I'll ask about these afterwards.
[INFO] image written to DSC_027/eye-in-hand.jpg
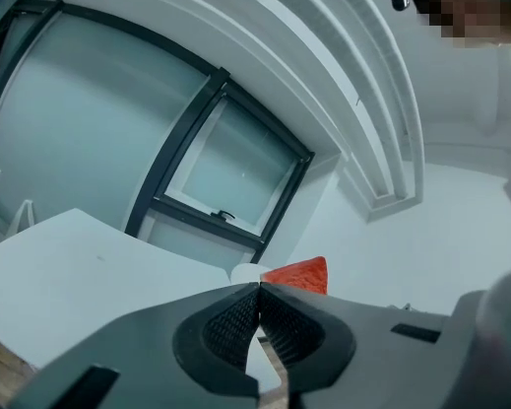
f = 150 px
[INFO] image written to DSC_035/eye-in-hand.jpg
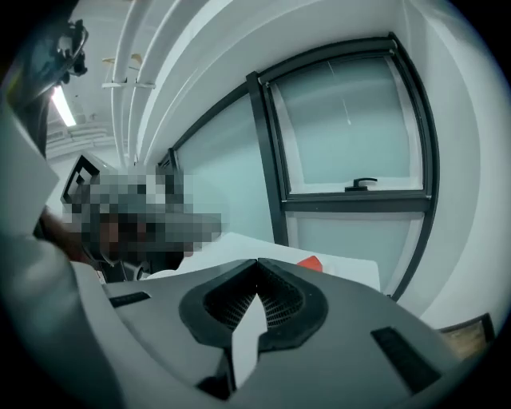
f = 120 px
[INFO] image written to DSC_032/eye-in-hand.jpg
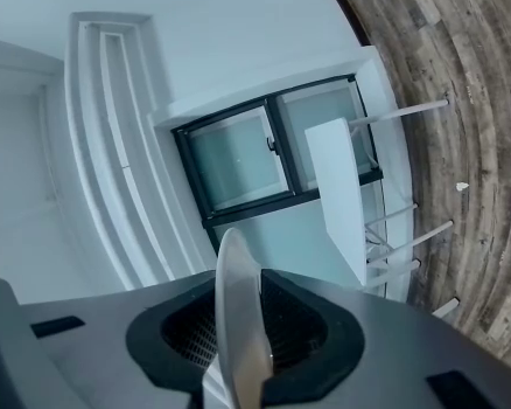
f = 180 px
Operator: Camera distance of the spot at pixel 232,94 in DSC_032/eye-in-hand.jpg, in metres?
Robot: 1.064 metres, roughly.
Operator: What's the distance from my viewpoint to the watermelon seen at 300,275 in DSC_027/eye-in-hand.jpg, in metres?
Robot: 0.130 metres, roughly.
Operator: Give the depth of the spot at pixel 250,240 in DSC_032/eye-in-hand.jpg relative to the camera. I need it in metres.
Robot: I'd say 1.709 metres.
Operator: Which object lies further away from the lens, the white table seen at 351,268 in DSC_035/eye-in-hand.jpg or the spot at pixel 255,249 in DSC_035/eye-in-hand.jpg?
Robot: The spot at pixel 255,249 in DSC_035/eye-in-hand.jpg, by depth.
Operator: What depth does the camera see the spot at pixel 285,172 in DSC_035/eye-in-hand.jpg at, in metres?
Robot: I'd say 0.719 metres.
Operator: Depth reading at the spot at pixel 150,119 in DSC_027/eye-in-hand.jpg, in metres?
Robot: Close to 0.692 metres.
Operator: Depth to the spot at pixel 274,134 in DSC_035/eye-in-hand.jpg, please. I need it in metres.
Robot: Maybe 0.658 metres.
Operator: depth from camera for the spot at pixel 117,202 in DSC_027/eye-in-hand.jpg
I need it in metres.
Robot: Around 0.697 metres.
